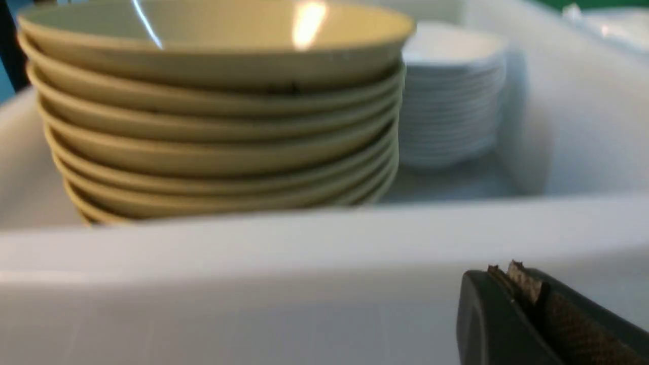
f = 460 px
Prompt: Range to the point at (345, 309)? Roughly is fine. Don't use digits.
Response: Fourteen centimetres.

Prompt: What's the depth of the point at (597, 42) in this frame? Roughly is fine. Don't use digits.
Response: Thirty-one centimetres.

Prompt: how far away is the point at (99, 29) from the camera in this shot
Roughly is fine. Don't use digits.
Response: Twenty-seven centimetres.

Prompt: Find the depth of the point at (97, 235). Roughly is fine. Don't use digits.
Response: Fifteen centimetres.

Prompt: Depth to the point at (388, 177), please. Roughly is fine. Don't use digits.
Response: Twenty-eight centimetres.

Prompt: camera to the point at (33, 20) distance pls
Roughly is fine. Don't use digits.
Response: Twenty-three centimetres.

Prompt: How far does the camera sit from the point at (399, 66)? Roughly is fine. Don't use digits.
Response: Twenty-five centimetres.

